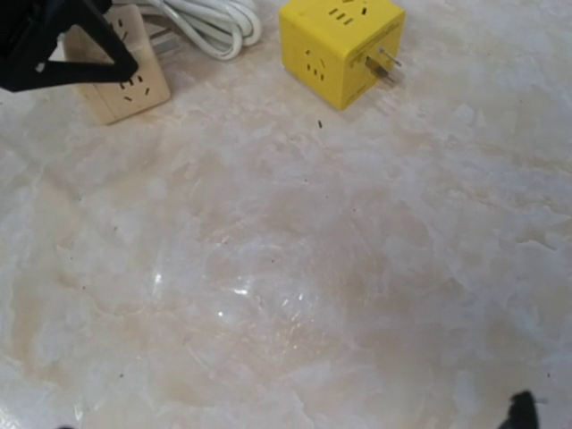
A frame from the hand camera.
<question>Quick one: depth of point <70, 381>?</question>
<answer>Roughly 25.1 centimetres</answer>
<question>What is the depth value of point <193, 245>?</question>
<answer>Roughly 28.0 centimetres</answer>
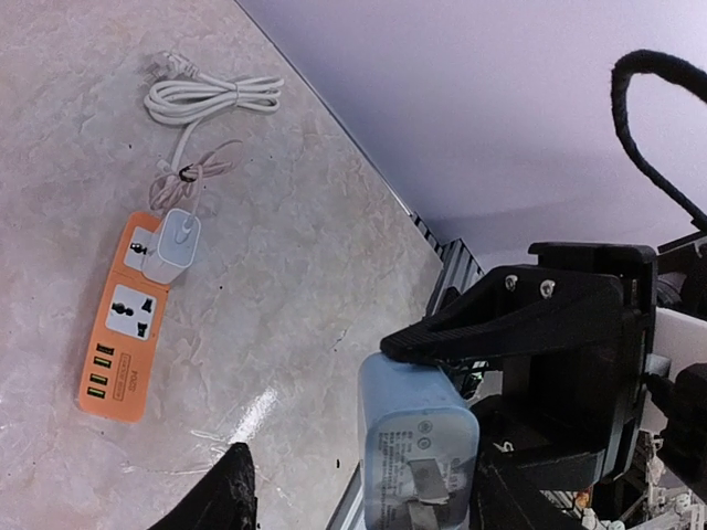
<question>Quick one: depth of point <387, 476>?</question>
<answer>Roughly 8.3 centimetres</answer>
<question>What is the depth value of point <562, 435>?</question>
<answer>Roughly 12.6 centimetres</answer>
